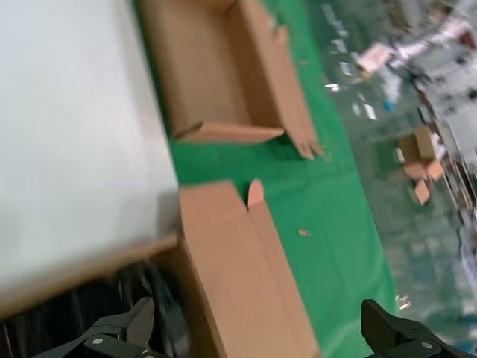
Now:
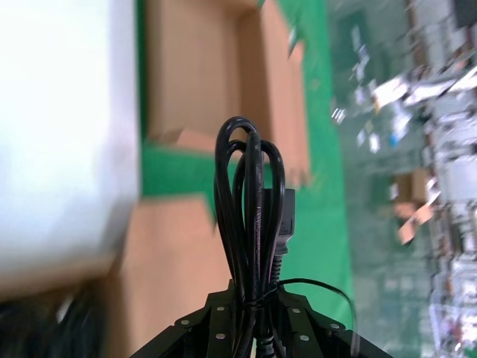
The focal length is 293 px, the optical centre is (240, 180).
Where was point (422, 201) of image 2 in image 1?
[430, 157]
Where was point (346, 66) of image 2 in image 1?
[327, 42]
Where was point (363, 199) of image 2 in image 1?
[372, 169]
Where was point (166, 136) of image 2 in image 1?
[189, 131]
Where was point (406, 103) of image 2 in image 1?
[393, 65]
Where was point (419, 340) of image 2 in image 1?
[458, 296]
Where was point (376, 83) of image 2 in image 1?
[359, 52]
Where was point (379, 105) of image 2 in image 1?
[368, 72]
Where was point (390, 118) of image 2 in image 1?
[381, 83]
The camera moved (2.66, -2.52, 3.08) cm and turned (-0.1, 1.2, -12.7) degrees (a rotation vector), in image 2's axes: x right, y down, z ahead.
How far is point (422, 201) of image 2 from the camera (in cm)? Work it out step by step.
Match in image 1: (430, 157)
Lens distortion: small
Corrected for the turn = (430, 157) rotated by (0.1, -1.2, 12.7) degrees = (422, 198)
Shift in y = 198 - 201 = -3 px, too small to triangulate
Estimated depth ~ 359.1 cm
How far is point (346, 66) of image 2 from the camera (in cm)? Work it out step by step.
Match in image 1: (327, 42)
Lens distortion: small
Corrected for the turn = (327, 42) rotated by (0.1, -1.2, 12.7) degrees = (348, 64)
Shift in x = 348 - 346 = 2 px, too small to triangulate
Estimated depth ~ 305.7 cm
